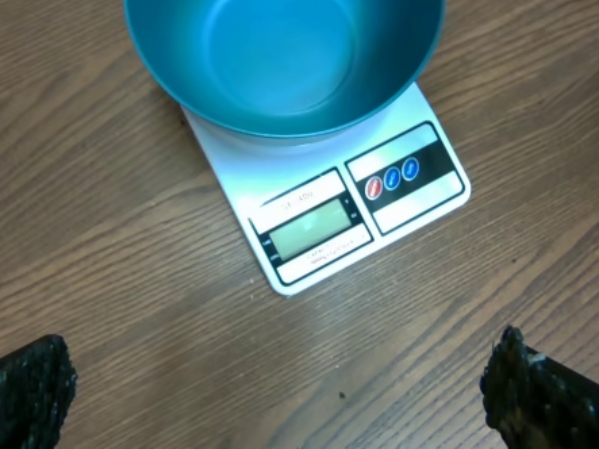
Distance from the claw tips to the white scale located at (329, 196) is estimated at 0.203 m.
In the gripper's frame, the blue bowl located at (283, 45)'s up/down displacement from the approach line is 0.040 m up.
The fingertips would draw level with the blue bowl located at (283, 45) after a forward move of 0.237 m.
